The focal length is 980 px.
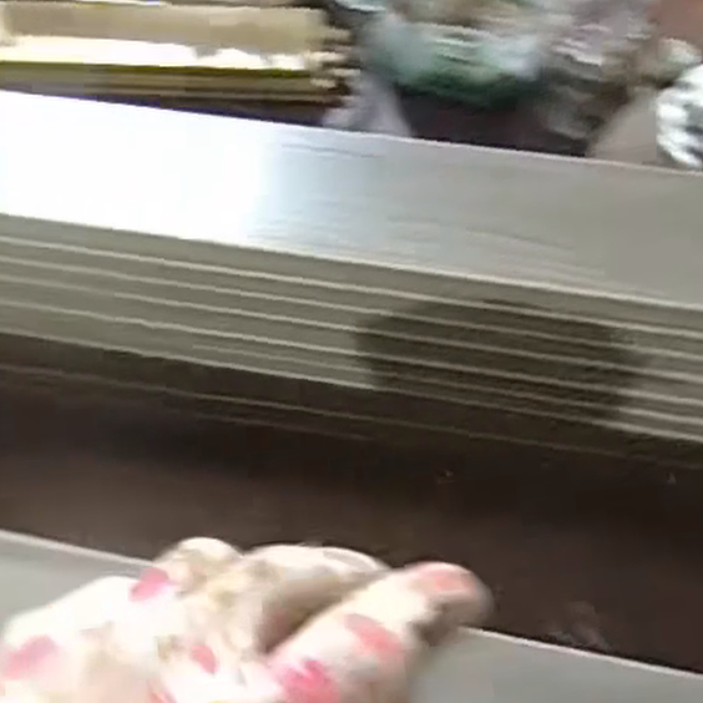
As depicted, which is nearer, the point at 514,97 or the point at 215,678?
the point at 215,678

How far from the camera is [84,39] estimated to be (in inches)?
25.50

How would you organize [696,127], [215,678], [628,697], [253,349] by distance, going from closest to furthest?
[215,678] < [628,697] < [253,349] < [696,127]

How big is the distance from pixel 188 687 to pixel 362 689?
0.035 m

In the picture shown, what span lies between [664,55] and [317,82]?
0.229m

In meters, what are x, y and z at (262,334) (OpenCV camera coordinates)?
(-0.043, -0.008, 0.460)

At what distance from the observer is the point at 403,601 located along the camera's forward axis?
218 mm

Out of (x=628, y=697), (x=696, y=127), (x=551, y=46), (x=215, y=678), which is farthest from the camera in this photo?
(x=551, y=46)

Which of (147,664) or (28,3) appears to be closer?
(147,664)

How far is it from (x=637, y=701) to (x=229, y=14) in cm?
49.9

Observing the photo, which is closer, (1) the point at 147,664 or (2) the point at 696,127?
(1) the point at 147,664

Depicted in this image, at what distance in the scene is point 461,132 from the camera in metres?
0.667

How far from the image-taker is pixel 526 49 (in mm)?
612

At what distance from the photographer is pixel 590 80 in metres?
0.618

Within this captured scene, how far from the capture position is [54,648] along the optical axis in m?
0.200

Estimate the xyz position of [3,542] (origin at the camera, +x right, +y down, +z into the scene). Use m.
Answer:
(-0.115, 0.063, 0.318)

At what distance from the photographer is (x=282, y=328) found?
17.82 inches

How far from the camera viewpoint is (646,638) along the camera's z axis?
0.560m

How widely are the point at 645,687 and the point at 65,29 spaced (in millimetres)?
550

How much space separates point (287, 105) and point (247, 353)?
0.255m

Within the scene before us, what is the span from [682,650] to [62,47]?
0.531m

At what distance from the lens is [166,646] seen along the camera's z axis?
19.4cm

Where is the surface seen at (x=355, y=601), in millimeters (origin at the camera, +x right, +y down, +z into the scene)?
(0, 55, 218)
